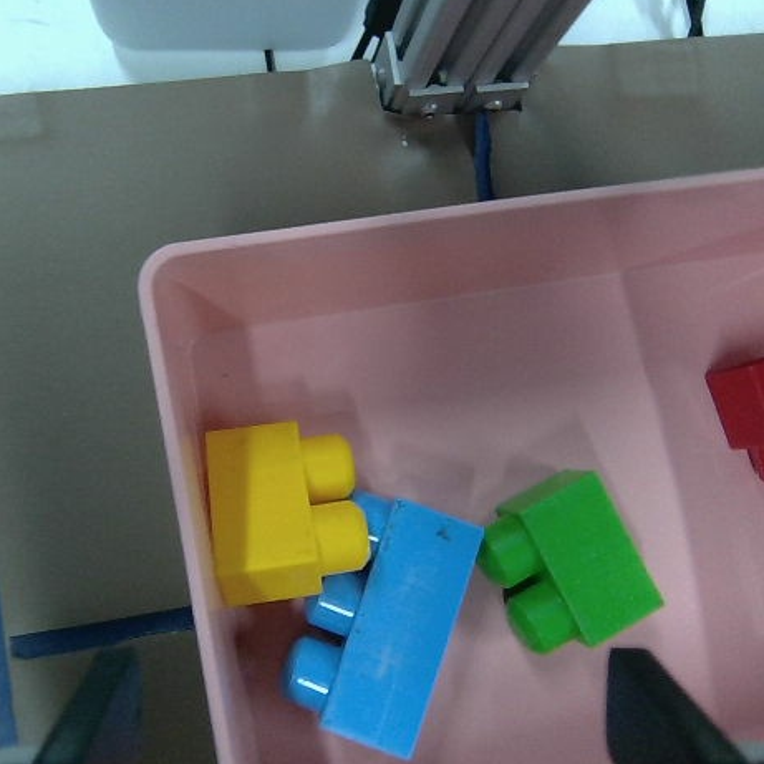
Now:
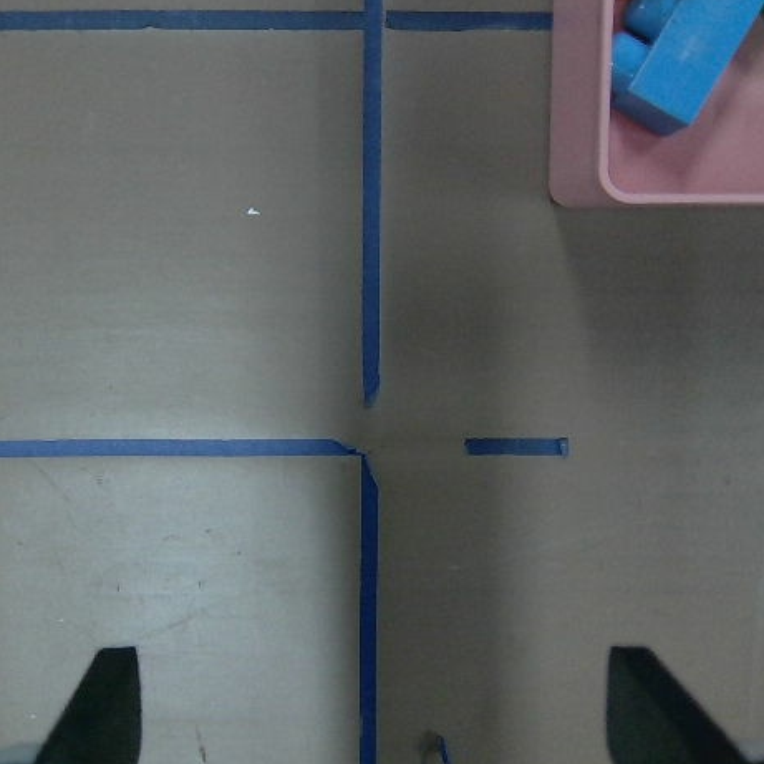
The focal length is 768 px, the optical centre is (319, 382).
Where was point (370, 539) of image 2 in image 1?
out of view
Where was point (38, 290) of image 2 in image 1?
out of view
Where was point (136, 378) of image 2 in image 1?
out of view
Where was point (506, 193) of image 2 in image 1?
out of view
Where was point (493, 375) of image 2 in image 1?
out of view
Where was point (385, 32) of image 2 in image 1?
[9, 663]
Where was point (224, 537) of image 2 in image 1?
out of view
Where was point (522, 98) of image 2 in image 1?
[205, 714]
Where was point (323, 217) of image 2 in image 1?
out of view
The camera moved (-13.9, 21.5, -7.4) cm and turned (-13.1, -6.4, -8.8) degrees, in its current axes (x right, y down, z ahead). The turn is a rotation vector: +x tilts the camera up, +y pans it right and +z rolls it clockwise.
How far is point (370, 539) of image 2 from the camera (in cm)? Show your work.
In image 1: out of view, so can't triangulate
Depth ≈ 45.9 cm
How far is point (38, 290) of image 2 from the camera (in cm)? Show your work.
In image 1: out of view, so can't triangulate
Depth ≈ 44.0 cm
